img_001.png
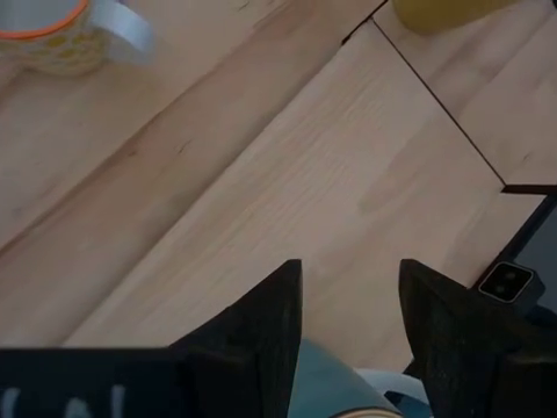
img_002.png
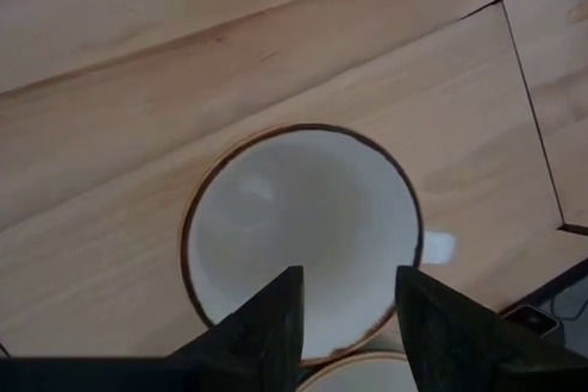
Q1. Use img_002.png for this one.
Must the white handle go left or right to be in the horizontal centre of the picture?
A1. left

